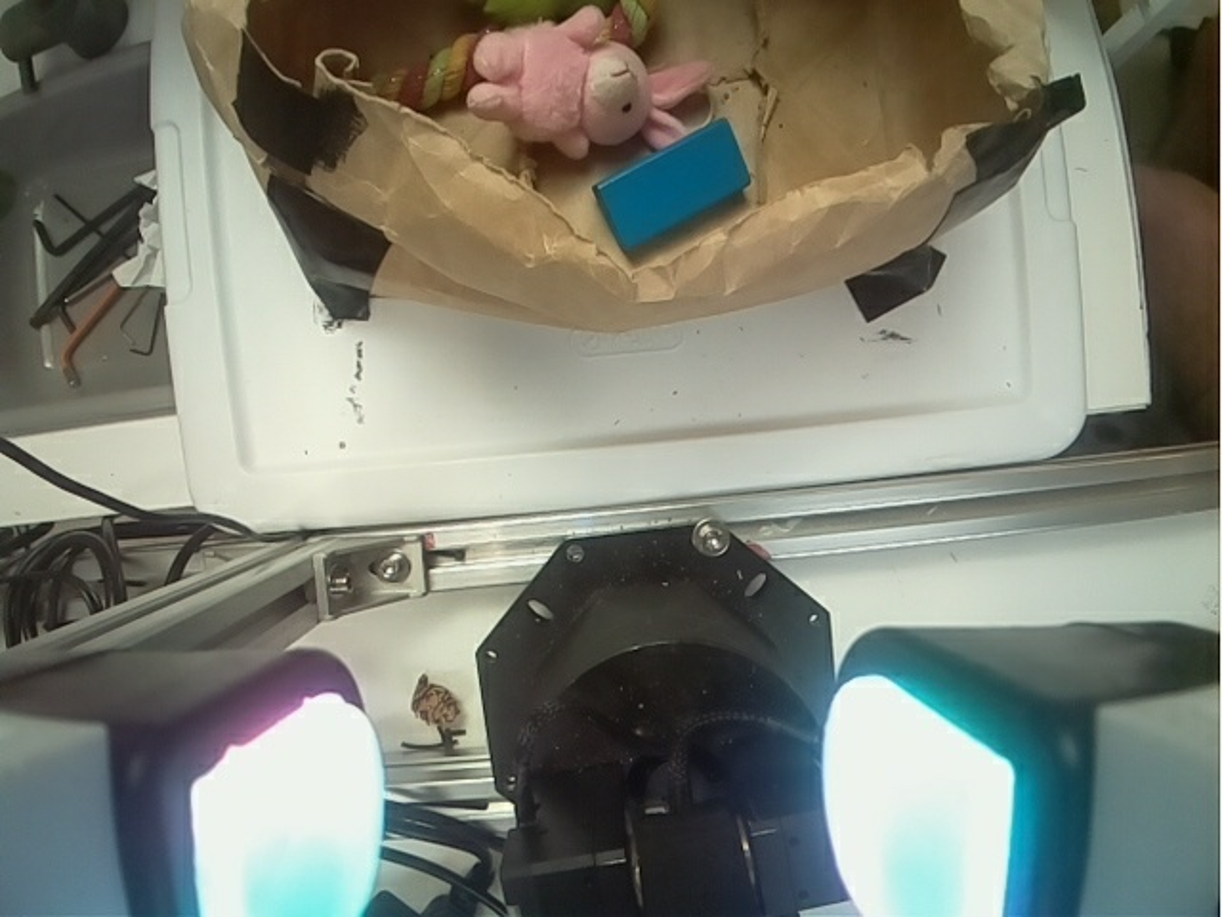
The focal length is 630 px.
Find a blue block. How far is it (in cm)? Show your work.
Location: (671, 188)
Endpoints: (607, 222), (740, 150)
Span in the image = sqrt((740 - 607)^2 + (222 - 150)^2) = 151 px
Real span: about 6.6 cm
Depth = focal length * real span / span in the image = 630 * 6.6 / 151 = 27.5 cm
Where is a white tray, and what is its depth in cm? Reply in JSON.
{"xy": [631, 413], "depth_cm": 29.9}
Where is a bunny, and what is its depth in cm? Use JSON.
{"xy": [575, 85], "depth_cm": 24.7}
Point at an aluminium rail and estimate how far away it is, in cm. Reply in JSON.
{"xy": [804, 520], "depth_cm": 29.6}
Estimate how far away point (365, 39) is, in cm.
28.0
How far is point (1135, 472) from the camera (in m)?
0.28
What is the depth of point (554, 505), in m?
0.30
